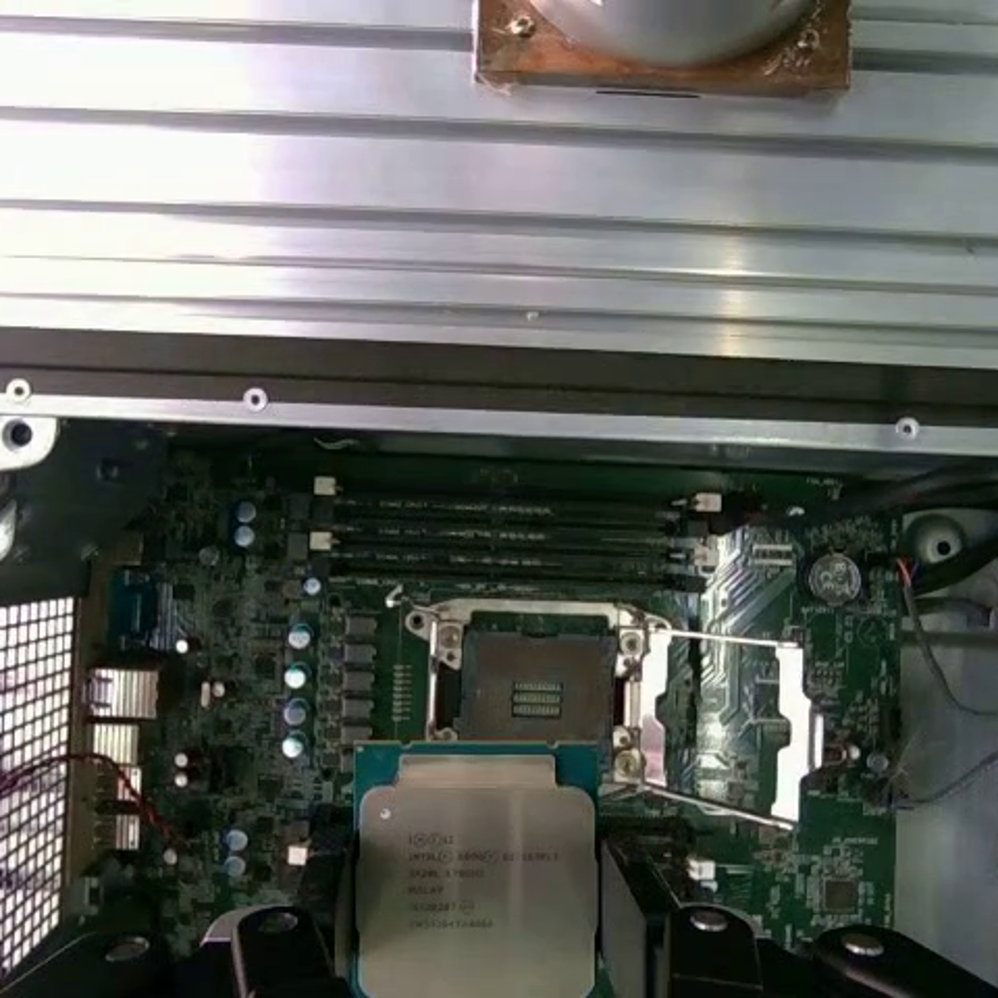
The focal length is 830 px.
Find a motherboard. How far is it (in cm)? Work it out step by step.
Location: (329, 597)
Endpoints: (88, 692), (897, 692)
Size in pixels = 897 - 88 = 809 px
Physical size ≈ 30.5 cm
Distance from the camera = focal length · physical size / size in pixels = 830 · 30.5 / 809 = 31.3 cm
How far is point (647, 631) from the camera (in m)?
0.313
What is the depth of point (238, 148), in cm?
34.4
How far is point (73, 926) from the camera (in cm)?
28.5
